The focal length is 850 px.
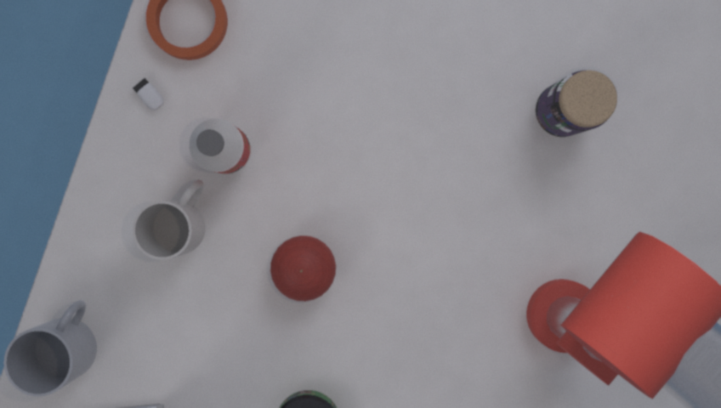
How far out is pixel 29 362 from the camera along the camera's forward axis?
3.529 ft

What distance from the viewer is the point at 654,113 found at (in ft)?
3.658

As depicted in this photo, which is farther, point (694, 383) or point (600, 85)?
point (600, 85)

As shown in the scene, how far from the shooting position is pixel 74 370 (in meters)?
1.023

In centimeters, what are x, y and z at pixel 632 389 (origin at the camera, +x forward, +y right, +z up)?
(111.6, 35.5, -24.2)

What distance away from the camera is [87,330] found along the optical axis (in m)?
1.098

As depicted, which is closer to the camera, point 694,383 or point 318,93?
point 694,383

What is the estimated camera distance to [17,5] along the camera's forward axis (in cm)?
177.2

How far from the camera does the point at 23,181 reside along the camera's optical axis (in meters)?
1.772

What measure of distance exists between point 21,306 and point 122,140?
827 mm

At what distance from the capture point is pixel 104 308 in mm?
1108

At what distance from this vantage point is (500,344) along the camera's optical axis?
1.114 meters

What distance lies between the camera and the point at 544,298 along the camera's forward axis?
1079 mm

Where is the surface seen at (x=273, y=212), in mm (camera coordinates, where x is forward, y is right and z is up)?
(1110, -113, -10)

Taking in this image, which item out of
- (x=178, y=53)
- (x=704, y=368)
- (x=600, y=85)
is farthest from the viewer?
(x=178, y=53)

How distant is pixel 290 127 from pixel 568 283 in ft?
1.336

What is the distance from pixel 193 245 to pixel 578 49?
0.555 meters

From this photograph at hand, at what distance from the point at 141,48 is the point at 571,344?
0.649 metres

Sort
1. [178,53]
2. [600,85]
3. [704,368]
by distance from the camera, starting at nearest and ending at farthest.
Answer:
1. [704,368]
2. [600,85]
3. [178,53]

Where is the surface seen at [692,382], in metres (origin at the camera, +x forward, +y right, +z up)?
(0.518, 0.201, -0.108)

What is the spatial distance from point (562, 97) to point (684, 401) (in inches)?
20.09

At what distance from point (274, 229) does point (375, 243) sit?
0.133 m

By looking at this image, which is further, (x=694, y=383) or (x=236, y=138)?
(x=236, y=138)
